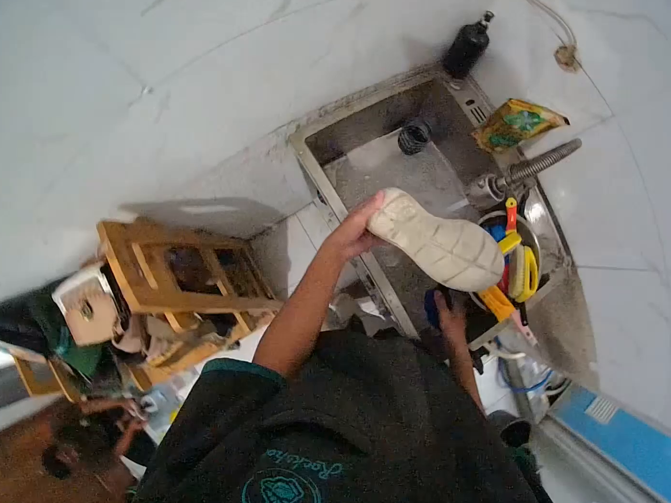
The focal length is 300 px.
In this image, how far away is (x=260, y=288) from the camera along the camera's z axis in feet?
4.098

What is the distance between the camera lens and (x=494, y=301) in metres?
0.472

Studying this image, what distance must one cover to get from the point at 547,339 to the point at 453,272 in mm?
749

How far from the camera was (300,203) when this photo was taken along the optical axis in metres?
1.237

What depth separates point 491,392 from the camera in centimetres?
128.3

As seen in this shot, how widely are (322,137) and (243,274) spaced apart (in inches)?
28.61

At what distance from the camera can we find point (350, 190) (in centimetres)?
76.6

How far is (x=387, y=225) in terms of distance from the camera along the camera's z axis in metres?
0.467

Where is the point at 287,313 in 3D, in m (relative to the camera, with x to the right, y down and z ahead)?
(-0.070, 0.091, 0.420)

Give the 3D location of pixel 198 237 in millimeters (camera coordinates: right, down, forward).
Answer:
(-390, -43, 781)

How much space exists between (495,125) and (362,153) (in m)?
0.377

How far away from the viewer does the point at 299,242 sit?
1.317 metres

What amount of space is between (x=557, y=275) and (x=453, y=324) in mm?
390

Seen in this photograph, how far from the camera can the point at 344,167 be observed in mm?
763

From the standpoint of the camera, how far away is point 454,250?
0.407m

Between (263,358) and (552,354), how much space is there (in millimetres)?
1031

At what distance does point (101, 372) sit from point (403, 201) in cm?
77.1

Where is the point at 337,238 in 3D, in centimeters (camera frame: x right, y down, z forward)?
(0.4, -2.1, 48.6)
